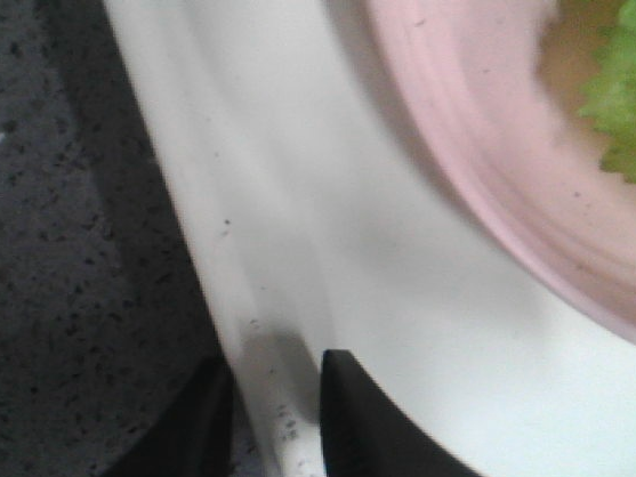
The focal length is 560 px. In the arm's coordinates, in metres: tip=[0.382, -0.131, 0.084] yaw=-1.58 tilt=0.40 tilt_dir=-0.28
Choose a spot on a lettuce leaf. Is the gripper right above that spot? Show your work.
Lettuce leaf: pixel (618, 94)
Where the gripper would land: (272, 386)
Gap right in the picture ≈ 0.071 m
Gap up in the picture ≈ 0.065 m
Picture right, in the arm's axes = (cos(yaw), sin(yaw)) = (cos(-1.58), sin(-1.58)) = (-0.009, -1.000)
Picture up, in the arm's axes = (-sin(yaw), cos(yaw)) = (1.000, -0.009)
Move = gap right * picture right + gap up * picture up = 0.071 * (-0.009, -1.000) + 0.065 * (1.000, -0.009) = (0.064, -0.072) m
Target = tip + move = (0.382, -0.131) + (0.064, -0.072) = (0.446, -0.203) m
Distance to move = sqrt(0.064^2 + (-0.072)^2) = 0.096 m
Lined up (within 0.02 m)? 0.096 >= 0.02, so no
